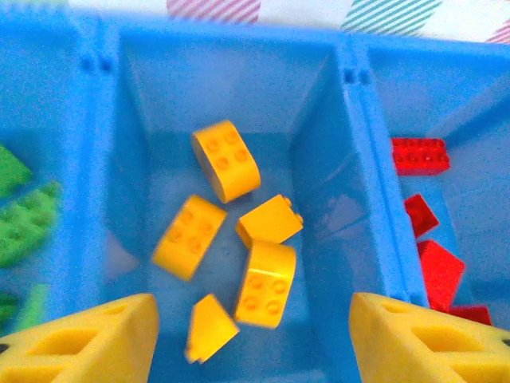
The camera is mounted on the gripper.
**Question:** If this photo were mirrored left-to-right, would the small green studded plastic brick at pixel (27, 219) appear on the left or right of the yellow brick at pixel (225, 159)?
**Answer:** right

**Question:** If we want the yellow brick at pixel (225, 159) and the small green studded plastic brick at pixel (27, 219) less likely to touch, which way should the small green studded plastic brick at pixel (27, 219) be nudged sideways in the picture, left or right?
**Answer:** left

